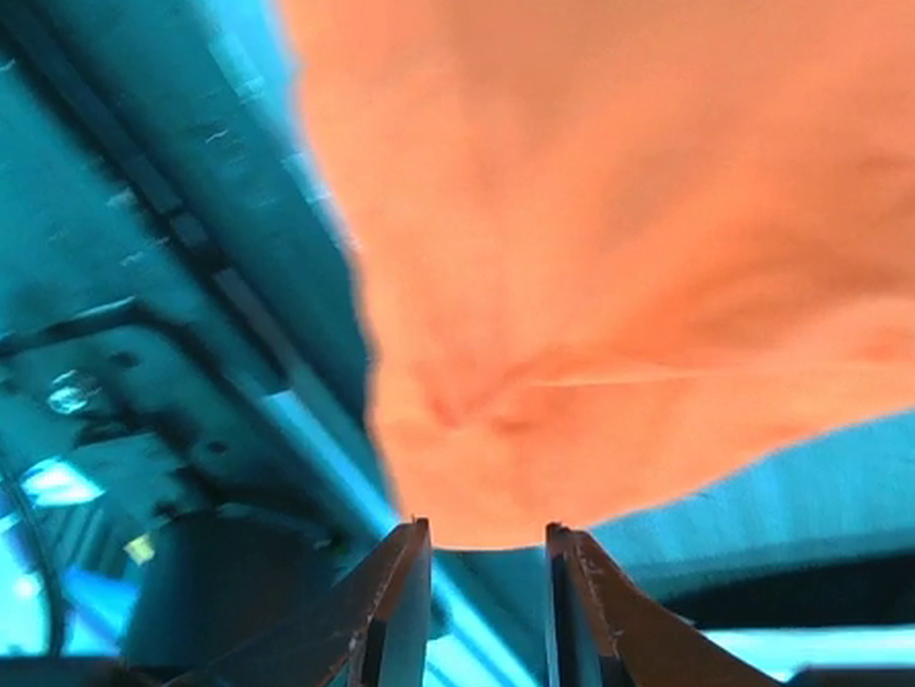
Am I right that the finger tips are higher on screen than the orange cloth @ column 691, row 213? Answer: No.
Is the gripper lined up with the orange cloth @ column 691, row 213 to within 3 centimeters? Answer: No.
